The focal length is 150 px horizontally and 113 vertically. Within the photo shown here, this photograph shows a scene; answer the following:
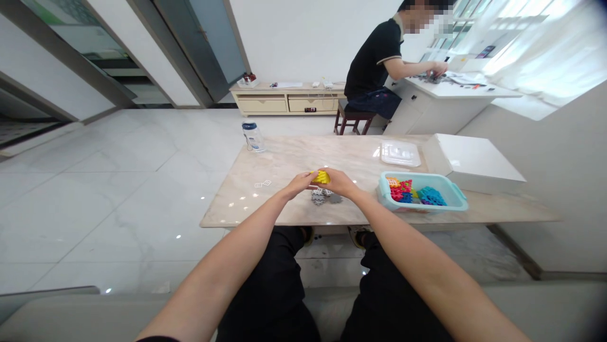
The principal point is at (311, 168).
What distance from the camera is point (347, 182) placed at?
1.433 feet

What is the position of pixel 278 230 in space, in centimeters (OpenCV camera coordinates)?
(-8.4, 21.2, 38.4)

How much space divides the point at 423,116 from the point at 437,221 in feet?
2.830

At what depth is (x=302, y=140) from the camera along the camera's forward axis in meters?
0.917

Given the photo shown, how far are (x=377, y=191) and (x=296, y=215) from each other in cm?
35.5

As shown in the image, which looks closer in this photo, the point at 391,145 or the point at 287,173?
the point at 287,173

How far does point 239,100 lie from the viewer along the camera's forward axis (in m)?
1.780

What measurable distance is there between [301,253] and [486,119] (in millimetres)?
1445

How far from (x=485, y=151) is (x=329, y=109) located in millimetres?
1620

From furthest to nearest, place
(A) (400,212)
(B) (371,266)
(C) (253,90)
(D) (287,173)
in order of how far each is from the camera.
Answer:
(C) (253,90)
(D) (287,173)
(A) (400,212)
(B) (371,266)

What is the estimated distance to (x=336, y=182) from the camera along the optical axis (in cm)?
44.8

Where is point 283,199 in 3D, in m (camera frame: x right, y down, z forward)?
(-0.070, 0.104, 0.385)

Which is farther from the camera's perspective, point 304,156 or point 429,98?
point 429,98

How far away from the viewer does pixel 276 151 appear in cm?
84.4

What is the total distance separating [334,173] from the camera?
1.523 feet

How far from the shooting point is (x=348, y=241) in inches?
35.82

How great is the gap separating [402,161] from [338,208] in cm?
49.3

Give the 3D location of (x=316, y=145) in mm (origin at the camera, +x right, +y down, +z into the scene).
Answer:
(29, -180, 891)

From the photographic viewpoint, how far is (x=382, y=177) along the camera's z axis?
55.3 centimetres

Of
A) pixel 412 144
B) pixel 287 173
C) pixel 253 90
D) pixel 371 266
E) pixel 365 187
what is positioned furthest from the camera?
pixel 253 90

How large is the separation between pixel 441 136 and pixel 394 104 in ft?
2.038

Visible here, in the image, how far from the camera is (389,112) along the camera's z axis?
1.230 m
